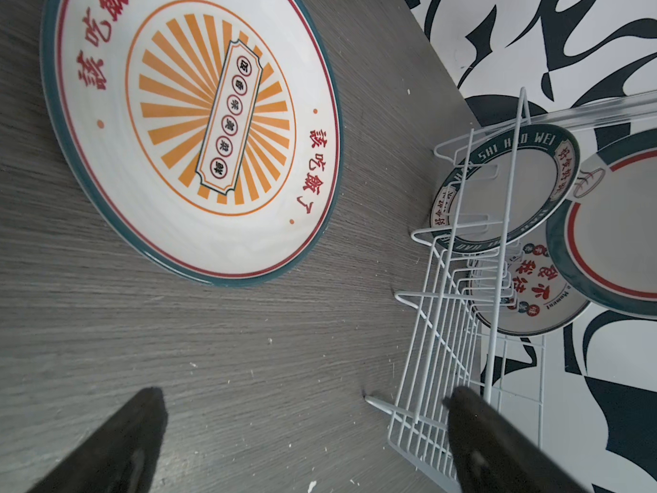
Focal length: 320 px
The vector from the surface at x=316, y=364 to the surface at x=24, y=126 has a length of 24.6 cm.
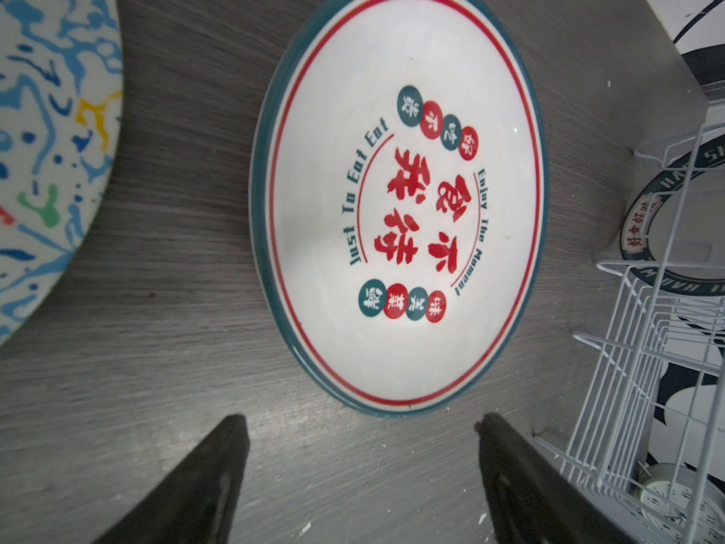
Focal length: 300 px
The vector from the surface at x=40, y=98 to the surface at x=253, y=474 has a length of 16.7 cm.
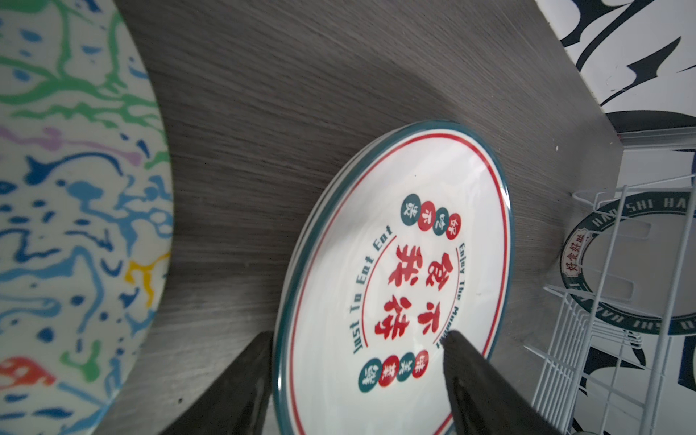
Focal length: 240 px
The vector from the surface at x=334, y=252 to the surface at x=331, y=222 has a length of 1.9 cm.
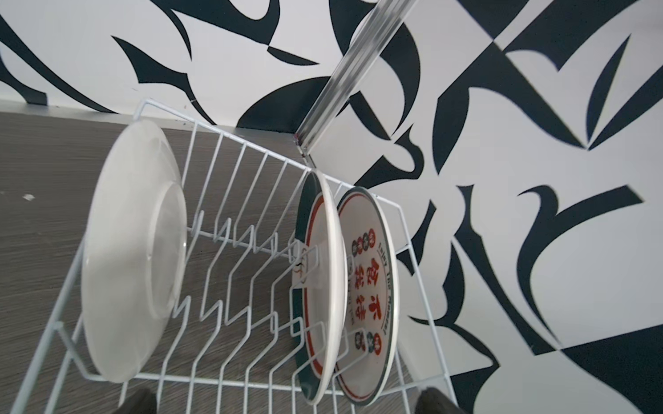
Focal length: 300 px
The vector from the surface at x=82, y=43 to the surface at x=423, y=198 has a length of 47.7 cm.
